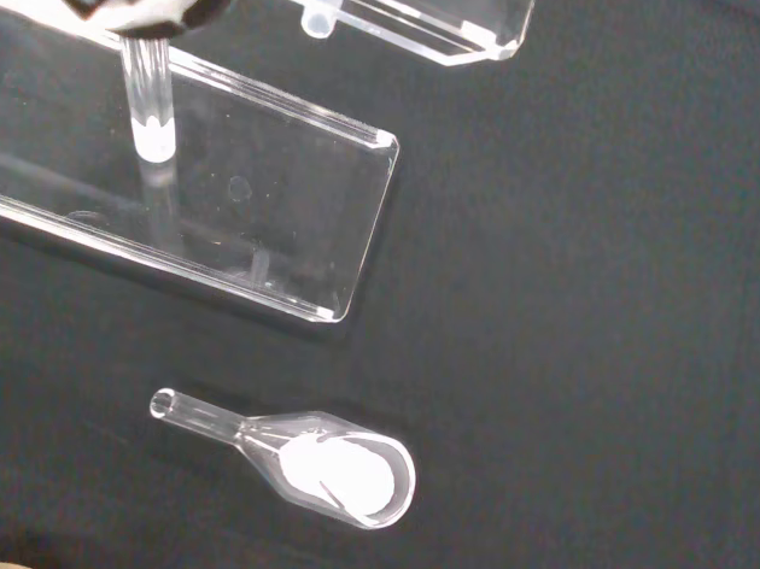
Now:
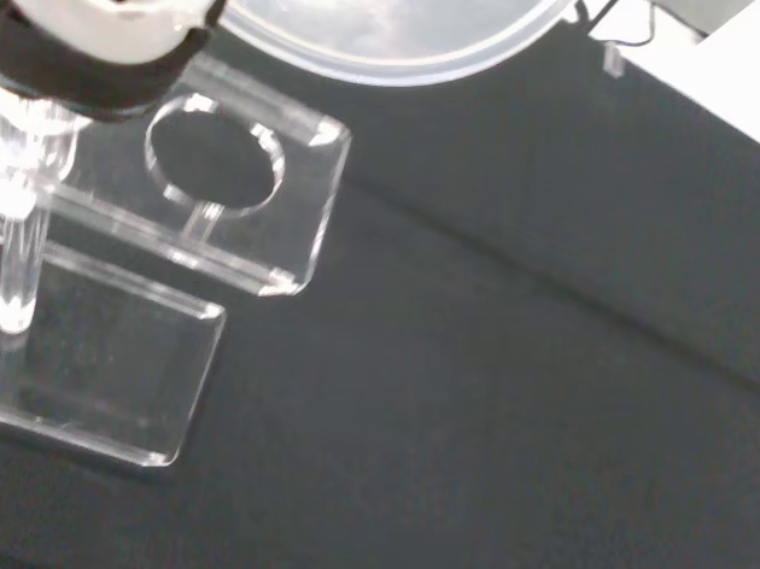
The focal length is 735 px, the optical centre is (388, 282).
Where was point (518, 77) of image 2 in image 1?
out of view
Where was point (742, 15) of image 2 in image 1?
out of view
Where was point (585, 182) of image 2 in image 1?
out of view
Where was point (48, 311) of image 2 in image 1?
[195, 138]
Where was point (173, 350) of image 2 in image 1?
[340, 186]
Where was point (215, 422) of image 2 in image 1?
[393, 273]
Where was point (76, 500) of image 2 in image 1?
[242, 359]
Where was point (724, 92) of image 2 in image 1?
out of view
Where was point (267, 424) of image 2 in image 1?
[454, 276]
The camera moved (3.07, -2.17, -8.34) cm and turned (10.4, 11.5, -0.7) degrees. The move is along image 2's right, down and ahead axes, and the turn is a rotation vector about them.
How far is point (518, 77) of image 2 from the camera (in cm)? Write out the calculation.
Match in image 1: out of view, so can't triangulate
Depth ≈ 67.8 cm
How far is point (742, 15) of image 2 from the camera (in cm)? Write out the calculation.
Match in image 1: out of view, so can't triangulate
Depth ≈ 122.2 cm
